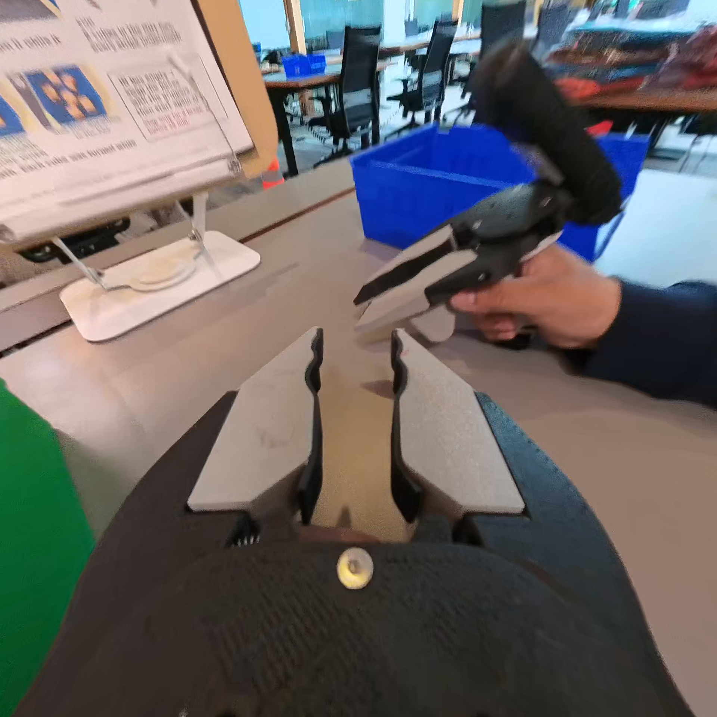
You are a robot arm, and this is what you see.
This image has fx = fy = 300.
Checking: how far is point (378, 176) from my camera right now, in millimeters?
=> 360 millimeters
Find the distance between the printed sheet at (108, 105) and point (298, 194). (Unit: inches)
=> 14.7 inches
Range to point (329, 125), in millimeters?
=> 2595 millimeters
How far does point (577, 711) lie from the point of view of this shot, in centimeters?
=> 3.7 centimeters
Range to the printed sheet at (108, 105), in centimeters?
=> 24.7 centimeters
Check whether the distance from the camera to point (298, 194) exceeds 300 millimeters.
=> Yep
